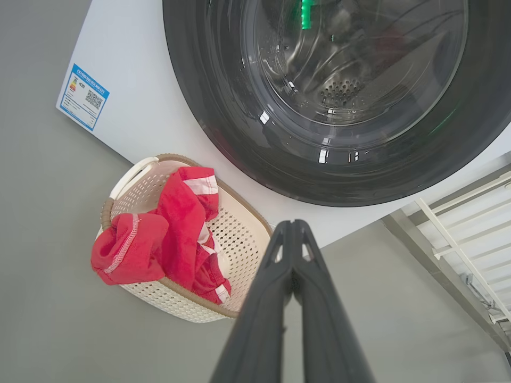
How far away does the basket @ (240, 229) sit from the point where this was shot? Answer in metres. Approximately 0.591 metres
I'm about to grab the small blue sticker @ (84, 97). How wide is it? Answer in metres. Approximately 0.077 metres
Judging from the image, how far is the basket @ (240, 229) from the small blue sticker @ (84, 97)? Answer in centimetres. Approximately 39.3 centimetres
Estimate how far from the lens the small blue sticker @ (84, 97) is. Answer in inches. Approximately 18.0 inches
